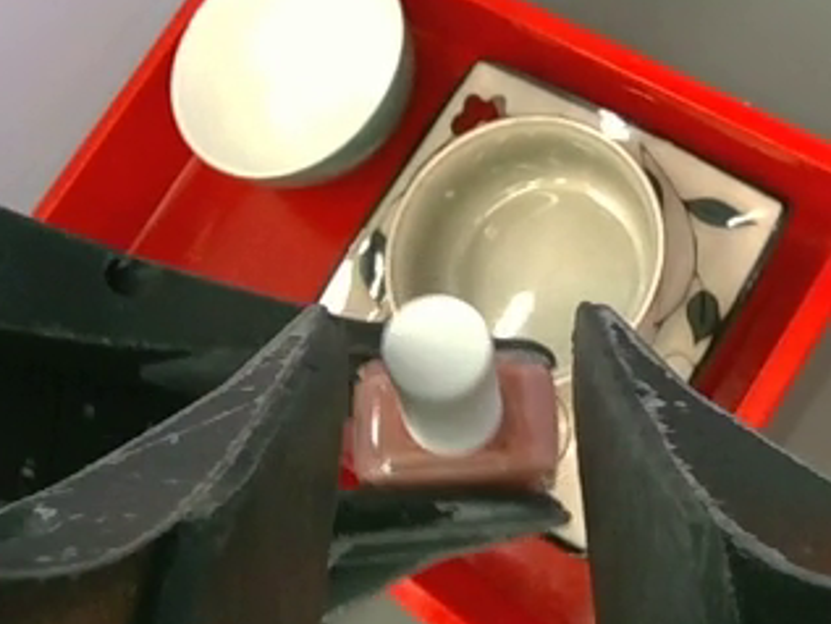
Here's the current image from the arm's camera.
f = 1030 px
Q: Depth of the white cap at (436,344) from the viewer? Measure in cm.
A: The white cap at (436,344) lies at roughly 14.6 cm from the camera.
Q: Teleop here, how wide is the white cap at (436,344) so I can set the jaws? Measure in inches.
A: The true width of the white cap at (436,344) is 0.6 in.
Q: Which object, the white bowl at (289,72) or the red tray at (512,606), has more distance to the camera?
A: Given the white bowl at (289,72) and the red tray at (512,606), the farther one from the lens is the white bowl.
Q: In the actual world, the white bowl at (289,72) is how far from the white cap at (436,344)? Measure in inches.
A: The actual distance between the white bowl at (289,72) and the white cap at (436,344) is close to 19.5 in.
